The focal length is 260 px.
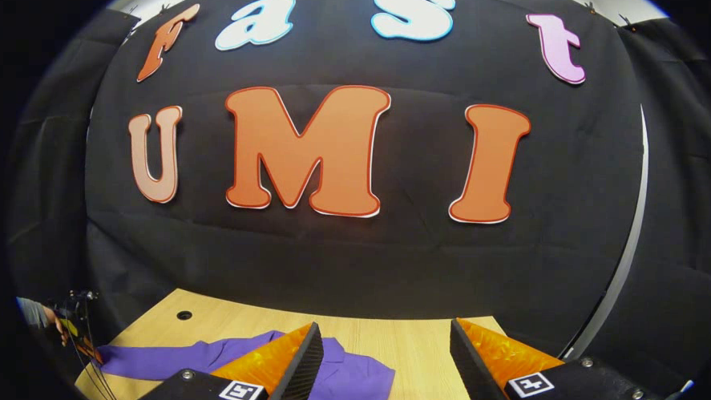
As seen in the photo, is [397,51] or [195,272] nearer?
[397,51]

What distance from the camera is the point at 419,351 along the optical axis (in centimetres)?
53.6

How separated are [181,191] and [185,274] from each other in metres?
0.32

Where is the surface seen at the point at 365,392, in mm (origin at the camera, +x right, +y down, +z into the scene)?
(9, 434, 379)

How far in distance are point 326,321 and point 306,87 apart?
2.251 ft

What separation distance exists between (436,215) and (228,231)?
0.50 meters

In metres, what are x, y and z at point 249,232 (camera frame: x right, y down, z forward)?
(-0.258, 0.084, 0.584)

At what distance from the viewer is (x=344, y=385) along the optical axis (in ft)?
1.32

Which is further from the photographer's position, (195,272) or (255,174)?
(195,272)

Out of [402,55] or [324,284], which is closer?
[402,55]

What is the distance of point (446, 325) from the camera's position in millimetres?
652

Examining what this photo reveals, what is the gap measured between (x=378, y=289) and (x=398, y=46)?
65.8cm

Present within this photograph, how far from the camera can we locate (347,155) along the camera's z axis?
50.1 centimetres

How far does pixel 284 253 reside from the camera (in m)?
0.60

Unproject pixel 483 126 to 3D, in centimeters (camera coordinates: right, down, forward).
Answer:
(26.1, -17.9, 46.7)

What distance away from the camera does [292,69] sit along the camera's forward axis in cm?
46.3

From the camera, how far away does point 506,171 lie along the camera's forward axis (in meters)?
0.49

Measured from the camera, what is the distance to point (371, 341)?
22.89 inches

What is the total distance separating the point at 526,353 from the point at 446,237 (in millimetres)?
500

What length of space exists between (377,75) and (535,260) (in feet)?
2.17

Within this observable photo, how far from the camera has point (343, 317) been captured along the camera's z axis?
692 mm
